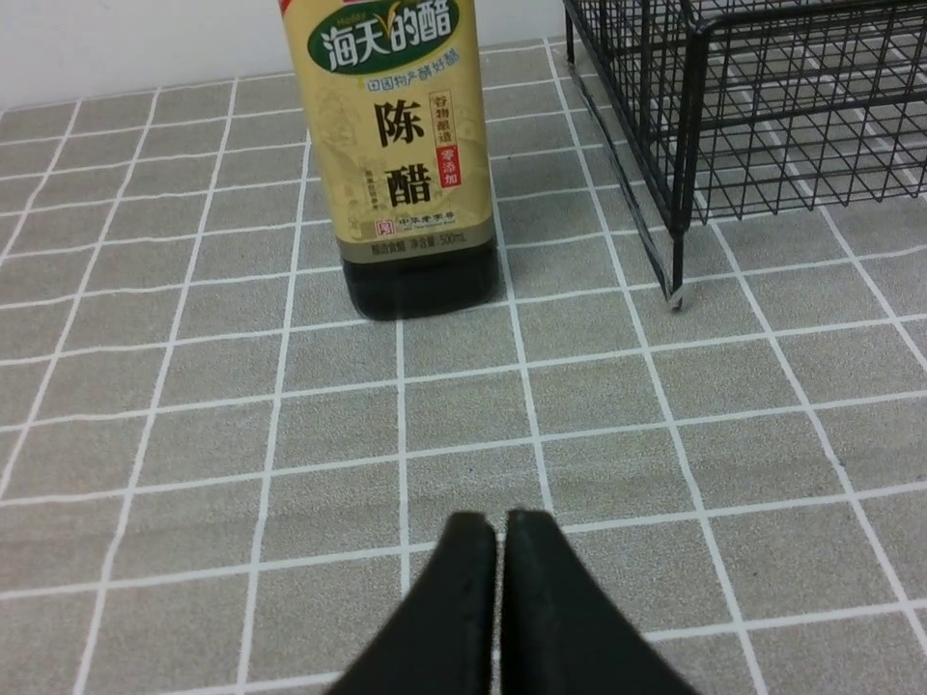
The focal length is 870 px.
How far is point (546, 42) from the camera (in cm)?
55.3
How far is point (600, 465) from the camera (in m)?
0.300
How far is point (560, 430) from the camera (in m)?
0.313
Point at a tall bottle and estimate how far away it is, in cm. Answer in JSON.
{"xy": [383, 51], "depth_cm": 29.2}
